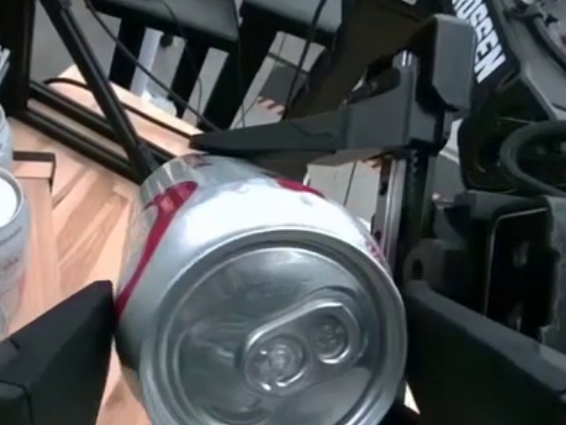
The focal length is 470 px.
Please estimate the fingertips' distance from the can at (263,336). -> 0.5 in
